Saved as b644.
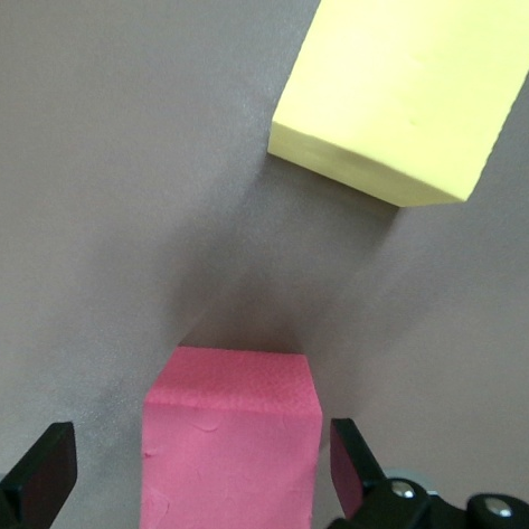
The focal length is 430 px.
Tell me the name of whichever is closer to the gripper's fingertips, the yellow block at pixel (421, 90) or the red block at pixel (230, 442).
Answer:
The red block
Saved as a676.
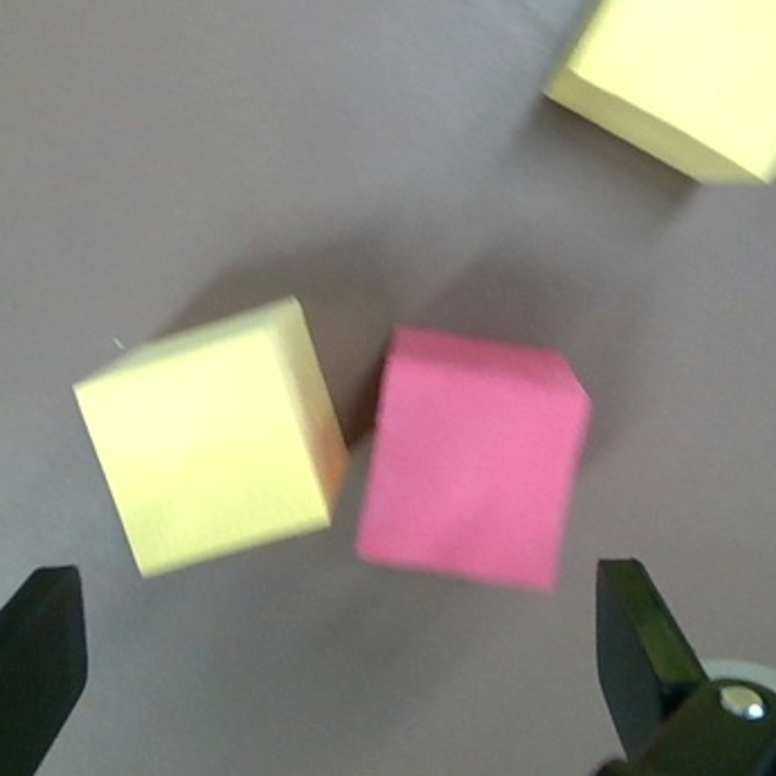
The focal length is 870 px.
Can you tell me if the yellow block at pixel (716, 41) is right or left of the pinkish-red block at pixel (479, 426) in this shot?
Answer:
Right
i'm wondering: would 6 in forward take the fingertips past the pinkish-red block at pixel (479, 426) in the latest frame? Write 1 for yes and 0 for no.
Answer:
1
